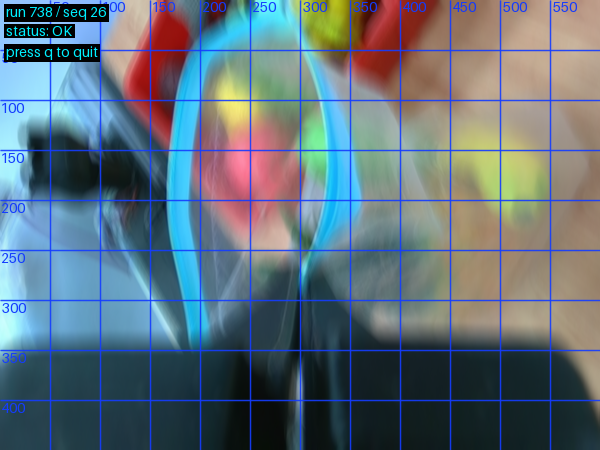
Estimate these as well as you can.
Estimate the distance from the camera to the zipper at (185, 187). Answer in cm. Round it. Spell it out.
Twenty-two centimetres

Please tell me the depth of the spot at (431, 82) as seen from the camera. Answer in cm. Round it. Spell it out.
Thirty-six centimetres

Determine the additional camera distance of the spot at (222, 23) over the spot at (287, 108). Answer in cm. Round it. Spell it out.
Twenty-two centimetres

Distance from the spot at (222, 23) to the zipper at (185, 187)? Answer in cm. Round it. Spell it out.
Twenty-seven centimetres

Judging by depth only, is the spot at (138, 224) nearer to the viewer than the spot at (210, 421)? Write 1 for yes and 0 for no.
0

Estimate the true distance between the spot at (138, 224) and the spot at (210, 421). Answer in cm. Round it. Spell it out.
Sixty-one centimetres

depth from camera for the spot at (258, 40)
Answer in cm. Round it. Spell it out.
Eighteen centimetres

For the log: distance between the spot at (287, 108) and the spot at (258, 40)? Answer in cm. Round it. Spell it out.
Three centimetres

